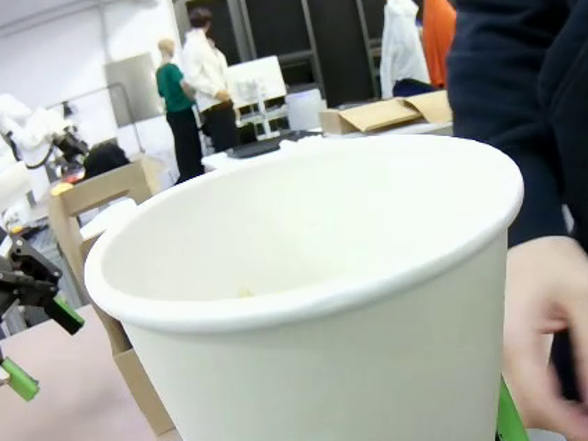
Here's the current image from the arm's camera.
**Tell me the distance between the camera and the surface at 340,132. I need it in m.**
1.81 m

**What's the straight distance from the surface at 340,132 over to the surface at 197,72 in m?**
2.49 m

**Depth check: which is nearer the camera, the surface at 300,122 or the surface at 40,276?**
The surface at 40,276

